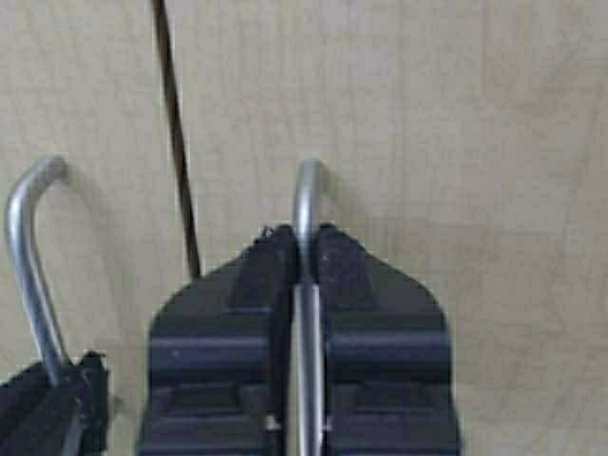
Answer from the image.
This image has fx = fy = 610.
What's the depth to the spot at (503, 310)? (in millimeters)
204 millimeters
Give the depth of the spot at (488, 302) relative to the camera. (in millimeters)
203 millimeters
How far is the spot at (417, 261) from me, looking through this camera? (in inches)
7.6 inches
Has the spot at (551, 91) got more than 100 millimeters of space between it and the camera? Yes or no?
Yes
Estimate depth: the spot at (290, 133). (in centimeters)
17.2 centimeters
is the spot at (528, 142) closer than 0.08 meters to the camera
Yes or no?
No
